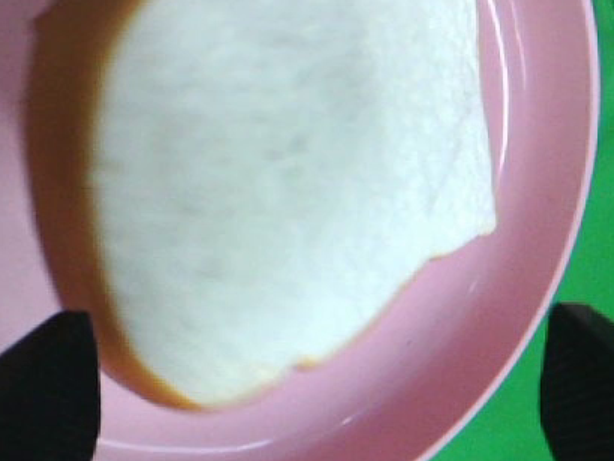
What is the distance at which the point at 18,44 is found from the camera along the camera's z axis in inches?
6.35

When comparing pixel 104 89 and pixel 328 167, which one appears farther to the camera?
pixel 328 167

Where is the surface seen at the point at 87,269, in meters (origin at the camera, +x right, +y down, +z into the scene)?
(-0.047, 0.008, 0.163)

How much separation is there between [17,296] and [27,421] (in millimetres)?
91

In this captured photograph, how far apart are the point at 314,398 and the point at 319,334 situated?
41 millimetres

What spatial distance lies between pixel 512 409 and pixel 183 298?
16.4 cm

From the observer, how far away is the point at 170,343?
174mm

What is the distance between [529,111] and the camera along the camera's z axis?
0.745 feet

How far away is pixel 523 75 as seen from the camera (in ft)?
0.73

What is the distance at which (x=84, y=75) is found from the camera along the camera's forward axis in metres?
0.15

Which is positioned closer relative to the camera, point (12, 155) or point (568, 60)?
point (12, 155)

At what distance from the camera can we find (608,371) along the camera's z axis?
99 mm

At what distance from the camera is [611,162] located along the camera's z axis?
0.28 m

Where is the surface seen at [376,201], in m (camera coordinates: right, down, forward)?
(0.018, -0.008, 0.195)

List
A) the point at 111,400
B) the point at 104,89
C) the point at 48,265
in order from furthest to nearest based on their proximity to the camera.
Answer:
the point at 111,400, the point at 48,265, the point at 104,89

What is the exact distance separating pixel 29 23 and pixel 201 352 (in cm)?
8.4

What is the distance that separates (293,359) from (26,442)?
0.334 ft

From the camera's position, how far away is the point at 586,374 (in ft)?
0.35

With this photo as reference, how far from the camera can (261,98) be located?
0.17 metres

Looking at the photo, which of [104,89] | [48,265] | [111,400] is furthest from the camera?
[111,400]

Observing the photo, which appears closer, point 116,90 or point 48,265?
point 116,90

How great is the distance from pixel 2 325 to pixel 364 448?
0.11 metres

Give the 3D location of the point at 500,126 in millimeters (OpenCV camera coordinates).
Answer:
(61, -32, 230)
